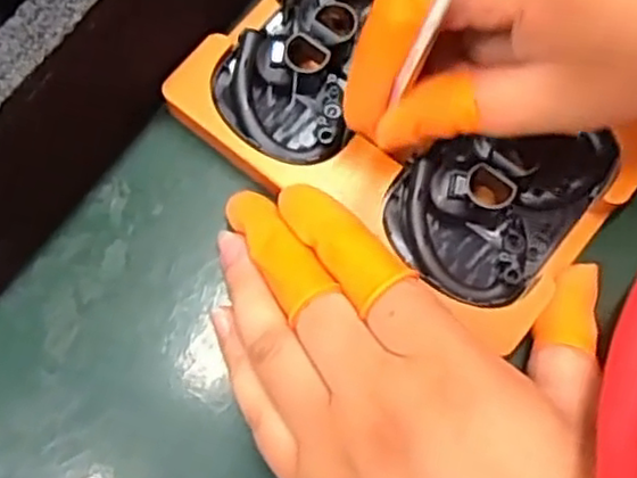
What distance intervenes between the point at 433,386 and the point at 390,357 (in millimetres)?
15

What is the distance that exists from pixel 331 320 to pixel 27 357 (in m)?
0.111

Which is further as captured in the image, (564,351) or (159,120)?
(159,120)

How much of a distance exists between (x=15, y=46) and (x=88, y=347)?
0.359 ft

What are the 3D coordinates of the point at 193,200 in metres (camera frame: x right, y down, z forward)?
(-0.047, -0.014, 0.281)

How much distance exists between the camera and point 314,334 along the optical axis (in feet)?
0.768

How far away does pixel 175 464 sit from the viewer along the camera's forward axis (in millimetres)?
254

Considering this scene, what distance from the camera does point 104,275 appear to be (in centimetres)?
26.8

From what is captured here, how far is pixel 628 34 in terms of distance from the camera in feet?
0.700

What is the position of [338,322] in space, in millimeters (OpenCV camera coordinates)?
(6, 26, 233)

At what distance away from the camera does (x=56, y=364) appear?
25.7cm

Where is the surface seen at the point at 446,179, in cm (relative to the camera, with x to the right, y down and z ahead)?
(4.4, -2.1, 26.7)

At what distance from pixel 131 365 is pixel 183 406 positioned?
0.024 meters

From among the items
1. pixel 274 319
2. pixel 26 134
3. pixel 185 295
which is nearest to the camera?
pixel 26 134

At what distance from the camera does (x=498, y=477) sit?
20.6cm

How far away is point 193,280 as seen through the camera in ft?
0.895

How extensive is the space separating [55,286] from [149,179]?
2.11 inches

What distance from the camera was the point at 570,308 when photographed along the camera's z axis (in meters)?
0.259

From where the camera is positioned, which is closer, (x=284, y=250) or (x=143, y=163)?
(x=284, y=250)

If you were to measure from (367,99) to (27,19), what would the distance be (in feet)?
0.360

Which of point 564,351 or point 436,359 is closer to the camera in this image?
point 436,359

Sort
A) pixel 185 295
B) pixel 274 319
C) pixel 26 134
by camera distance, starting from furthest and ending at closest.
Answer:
pixel 185 295 → pixel 274 319 → pixel 26 134

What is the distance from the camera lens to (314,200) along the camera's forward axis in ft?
0.837
